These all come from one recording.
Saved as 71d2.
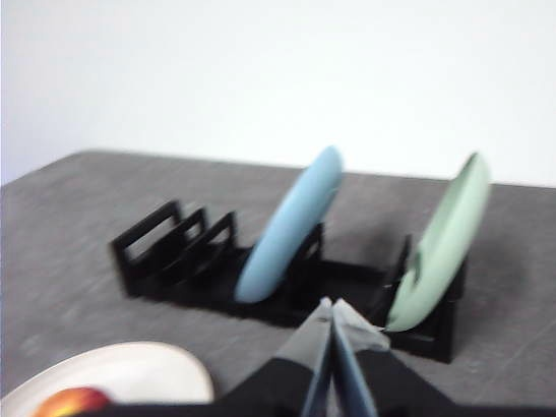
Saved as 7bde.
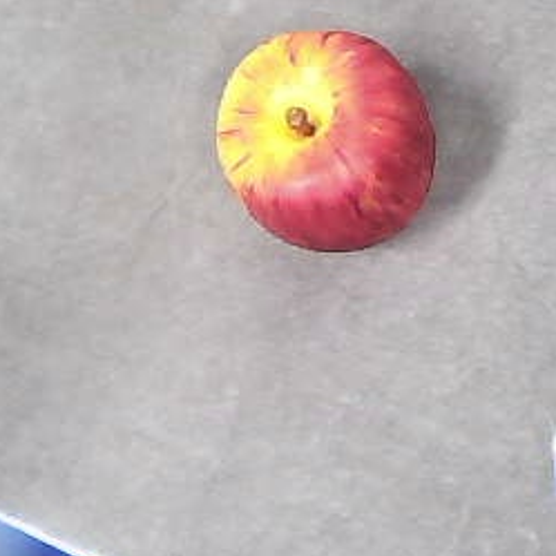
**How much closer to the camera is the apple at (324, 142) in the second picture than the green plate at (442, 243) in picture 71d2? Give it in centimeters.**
7.4 cm

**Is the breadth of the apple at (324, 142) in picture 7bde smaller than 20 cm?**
yes

